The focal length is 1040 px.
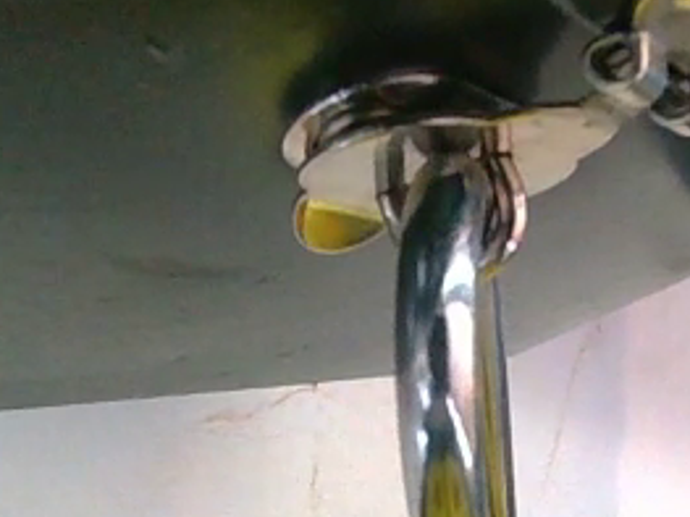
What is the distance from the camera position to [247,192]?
8.8 cm

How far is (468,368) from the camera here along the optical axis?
65 mm

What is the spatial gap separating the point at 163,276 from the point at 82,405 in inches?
3.25

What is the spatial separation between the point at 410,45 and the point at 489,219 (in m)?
0.012

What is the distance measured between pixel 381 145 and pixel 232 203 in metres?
0.022

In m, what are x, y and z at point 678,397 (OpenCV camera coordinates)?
(0.154, 0.064, 0.460)

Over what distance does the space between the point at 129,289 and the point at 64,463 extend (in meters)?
0.078

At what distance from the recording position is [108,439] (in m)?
0.184

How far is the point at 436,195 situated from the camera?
0.067 meters

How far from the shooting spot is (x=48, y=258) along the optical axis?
0.097 m

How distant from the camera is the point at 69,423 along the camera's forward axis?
177 millimetres

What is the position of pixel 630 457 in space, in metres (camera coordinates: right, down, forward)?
(0.114, 0.080, 0.399)

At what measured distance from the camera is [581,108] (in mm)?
77

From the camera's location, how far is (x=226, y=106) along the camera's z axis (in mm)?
73

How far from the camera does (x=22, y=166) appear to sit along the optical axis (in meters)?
0.078

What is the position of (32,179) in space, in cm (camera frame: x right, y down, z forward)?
(-2.3, -0.6, 8.0)
